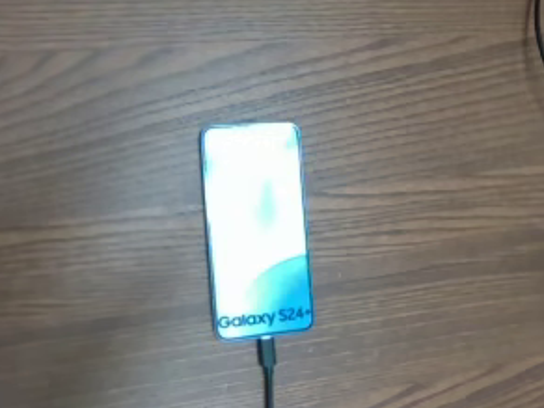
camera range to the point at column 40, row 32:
0.430 metres
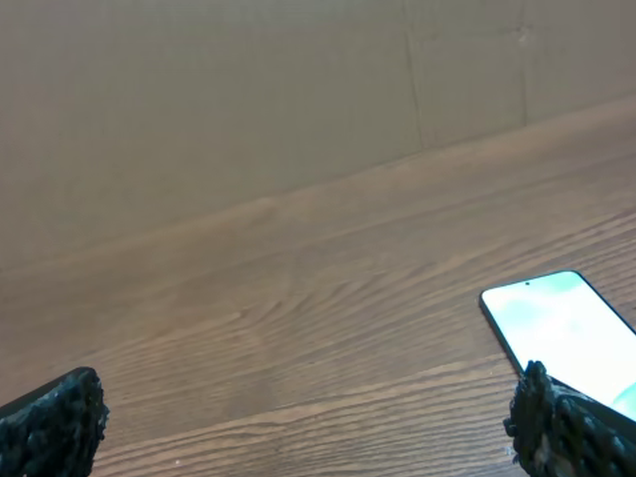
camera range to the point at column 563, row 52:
0.563 metres
